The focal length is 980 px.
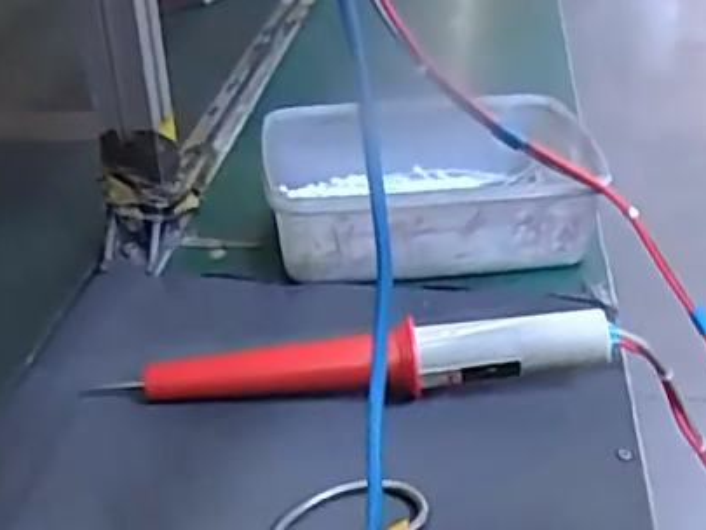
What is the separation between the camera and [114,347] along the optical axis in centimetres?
59.4

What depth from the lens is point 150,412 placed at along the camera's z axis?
21.29 inches

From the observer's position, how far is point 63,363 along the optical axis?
22.60 inches

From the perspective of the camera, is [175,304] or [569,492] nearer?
[569,492]

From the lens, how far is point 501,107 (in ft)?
2.43

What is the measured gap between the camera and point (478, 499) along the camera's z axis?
1.574 feet

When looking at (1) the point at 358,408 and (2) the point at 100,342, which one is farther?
(2) the point at 100,342

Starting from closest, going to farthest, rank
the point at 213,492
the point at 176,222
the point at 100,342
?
the point at 213,492
the point at 100,342
the point at 176,222

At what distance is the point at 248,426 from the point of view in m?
0.53

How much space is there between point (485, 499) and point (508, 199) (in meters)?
0.21

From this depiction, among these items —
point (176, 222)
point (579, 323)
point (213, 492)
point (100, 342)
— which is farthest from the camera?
point (176, 222)

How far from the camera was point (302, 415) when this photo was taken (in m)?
0.54

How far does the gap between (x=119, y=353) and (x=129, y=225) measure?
4.99 inches

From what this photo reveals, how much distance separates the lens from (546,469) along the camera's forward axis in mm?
496

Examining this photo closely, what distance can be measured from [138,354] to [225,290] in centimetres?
7.8

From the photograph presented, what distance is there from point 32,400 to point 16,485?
67mm

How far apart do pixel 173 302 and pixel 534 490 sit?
26.6 centimetres

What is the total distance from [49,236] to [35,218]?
0.114 ft

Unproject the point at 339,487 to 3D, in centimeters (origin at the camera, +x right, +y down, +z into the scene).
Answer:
(-0.7, 10.8, 47.7)

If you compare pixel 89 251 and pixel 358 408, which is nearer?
pixel 358 408

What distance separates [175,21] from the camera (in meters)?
1.24

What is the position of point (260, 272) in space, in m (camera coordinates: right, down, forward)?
(-0.063, 0.005, 0.670)

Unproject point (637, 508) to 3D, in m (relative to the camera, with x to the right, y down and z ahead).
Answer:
(0.139, 0.119, 0.476)
